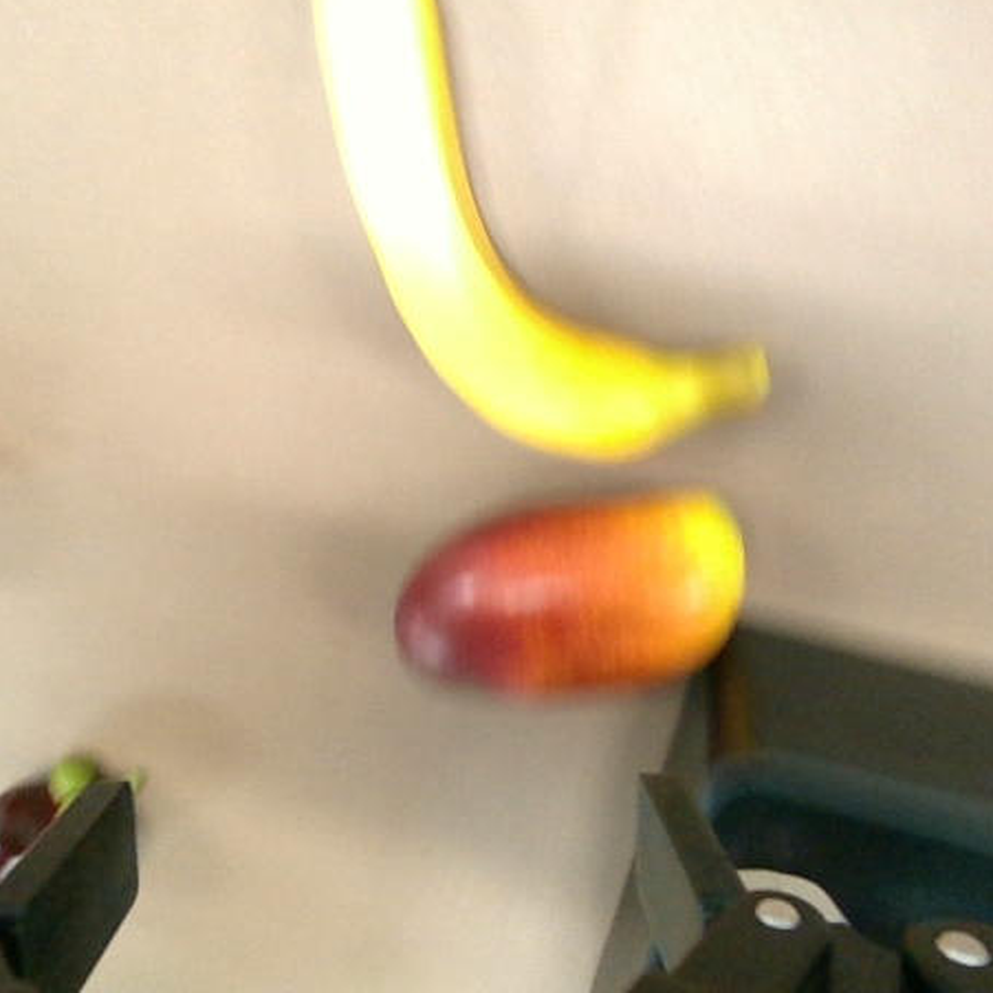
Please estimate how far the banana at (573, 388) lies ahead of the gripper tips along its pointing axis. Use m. 0.104
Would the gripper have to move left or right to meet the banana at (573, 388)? right
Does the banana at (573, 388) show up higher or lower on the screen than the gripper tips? higher
